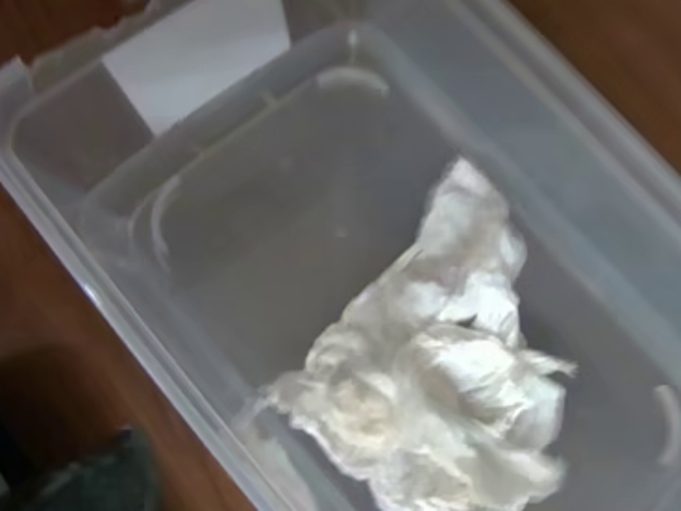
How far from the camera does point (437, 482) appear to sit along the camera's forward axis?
25.8cm

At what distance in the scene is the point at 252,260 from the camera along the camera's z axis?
317mm

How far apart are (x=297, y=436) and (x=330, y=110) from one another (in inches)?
6.79

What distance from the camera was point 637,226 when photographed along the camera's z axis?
0.247 meters

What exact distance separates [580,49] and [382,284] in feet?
0.649

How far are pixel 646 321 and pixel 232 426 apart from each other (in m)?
0.216

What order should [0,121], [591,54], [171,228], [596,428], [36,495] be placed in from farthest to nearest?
1. [591,54]
2. [171,228]
3. [596,428]
4. [0,121]
5. [36,495]

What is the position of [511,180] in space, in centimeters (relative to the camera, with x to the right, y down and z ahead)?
(9.4, -4.1, 32.1)

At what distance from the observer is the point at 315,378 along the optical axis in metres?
0.286

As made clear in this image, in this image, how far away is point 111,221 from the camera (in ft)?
1.055

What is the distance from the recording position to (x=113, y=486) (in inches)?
3.51

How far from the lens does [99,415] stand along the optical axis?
304 mm

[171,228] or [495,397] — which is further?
[171,228]

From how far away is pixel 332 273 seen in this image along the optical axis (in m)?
0.314

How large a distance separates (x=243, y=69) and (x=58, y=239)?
13.9cm

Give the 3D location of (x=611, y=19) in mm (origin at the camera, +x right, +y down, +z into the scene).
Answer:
(172, -151, 357)

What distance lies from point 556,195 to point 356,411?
0.148m

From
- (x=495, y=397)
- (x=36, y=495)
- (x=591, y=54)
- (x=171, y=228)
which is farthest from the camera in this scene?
(x=591, y=54)

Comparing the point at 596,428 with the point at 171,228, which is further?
the point at 171,228

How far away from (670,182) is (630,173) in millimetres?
17

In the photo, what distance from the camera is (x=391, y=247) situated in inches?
12.46

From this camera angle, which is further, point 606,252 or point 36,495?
point 606,252

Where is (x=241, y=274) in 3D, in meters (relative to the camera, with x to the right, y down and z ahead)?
(-0.048, 0.010, 0.316)
